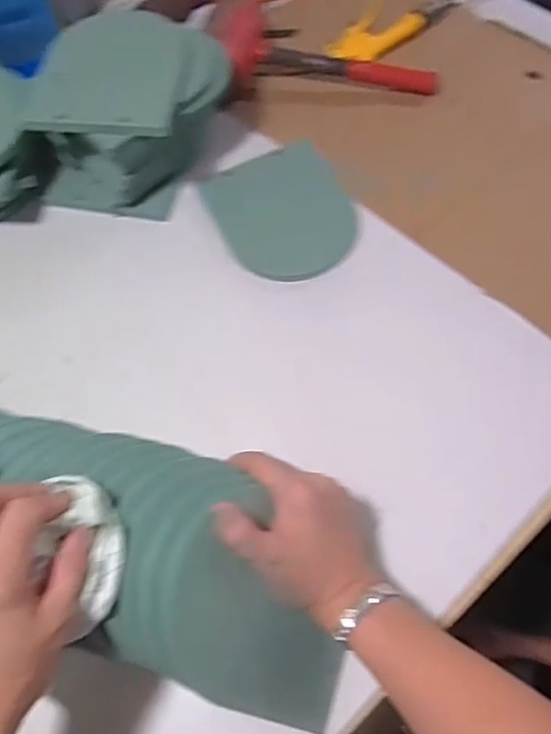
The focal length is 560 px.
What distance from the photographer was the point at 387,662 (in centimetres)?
33.7

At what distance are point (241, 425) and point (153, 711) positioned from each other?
255 millimetres

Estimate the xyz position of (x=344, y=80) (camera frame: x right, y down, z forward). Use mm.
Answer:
(90, -374, 742)

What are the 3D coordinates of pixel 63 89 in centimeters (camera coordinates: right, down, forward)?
(-21.3, -27.8, 56.5)

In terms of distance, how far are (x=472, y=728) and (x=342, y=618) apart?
0.095m

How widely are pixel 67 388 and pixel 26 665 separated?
288mm

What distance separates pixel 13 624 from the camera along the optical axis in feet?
0.963

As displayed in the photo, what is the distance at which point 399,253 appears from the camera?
0.604 m

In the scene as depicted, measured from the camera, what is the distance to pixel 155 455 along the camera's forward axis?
16.51 inches

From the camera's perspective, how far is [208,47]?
2.022ft

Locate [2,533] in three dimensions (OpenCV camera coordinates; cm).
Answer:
(-15.2, 9.3, 30.8)

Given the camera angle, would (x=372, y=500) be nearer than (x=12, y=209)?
Yes

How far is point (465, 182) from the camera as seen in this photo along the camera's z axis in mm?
752

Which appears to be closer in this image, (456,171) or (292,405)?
(292,405)

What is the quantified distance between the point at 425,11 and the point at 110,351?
65.3 centimetres

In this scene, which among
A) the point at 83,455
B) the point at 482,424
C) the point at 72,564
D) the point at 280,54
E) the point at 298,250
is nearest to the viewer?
the point at 72,564

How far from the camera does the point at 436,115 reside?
74.3cm

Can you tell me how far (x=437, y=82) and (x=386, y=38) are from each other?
113 millimetres

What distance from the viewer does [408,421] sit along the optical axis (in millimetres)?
578

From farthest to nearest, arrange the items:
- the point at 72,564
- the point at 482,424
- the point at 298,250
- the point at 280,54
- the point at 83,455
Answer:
the point at 280,54 → the point at 298,250 → the point at 482,424 → the point at 83,455 → the point at 72,564

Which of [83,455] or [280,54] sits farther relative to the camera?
[280,54]

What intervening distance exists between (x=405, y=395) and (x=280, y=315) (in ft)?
0.509

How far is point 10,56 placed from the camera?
2.245ft
